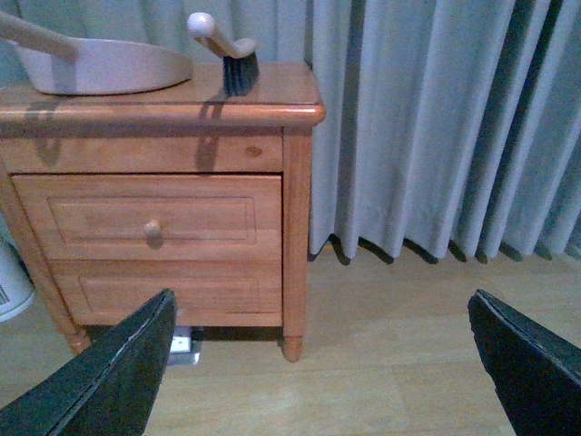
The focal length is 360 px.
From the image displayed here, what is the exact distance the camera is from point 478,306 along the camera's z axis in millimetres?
96

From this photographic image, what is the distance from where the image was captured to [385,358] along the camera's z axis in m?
0.747

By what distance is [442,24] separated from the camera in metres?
0.695

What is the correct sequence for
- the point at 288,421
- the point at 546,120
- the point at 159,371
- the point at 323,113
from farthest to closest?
the point at 546,120
the point at 288,421
the point at 323,113
the point at 159,371

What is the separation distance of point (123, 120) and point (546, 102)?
842 millimetres

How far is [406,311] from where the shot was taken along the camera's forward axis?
0.869 meters

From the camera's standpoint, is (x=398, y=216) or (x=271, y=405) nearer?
(x=271, y=405)

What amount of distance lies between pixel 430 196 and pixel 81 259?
29.55 inches

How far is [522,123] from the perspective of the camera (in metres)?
0.783

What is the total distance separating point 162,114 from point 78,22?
0.427 meters

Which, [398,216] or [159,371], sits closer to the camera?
[159,371]

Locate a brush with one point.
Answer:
[231, 54]

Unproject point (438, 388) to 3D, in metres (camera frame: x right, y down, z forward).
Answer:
(0.285, 0.319, 0.688)

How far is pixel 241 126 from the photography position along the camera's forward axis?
45.9 cm

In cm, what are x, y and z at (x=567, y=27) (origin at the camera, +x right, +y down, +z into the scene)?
(52.6, -36.9, 68.1)

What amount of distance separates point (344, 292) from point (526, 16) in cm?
69.5

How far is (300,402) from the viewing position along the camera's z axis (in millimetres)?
652

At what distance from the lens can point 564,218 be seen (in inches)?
34.12
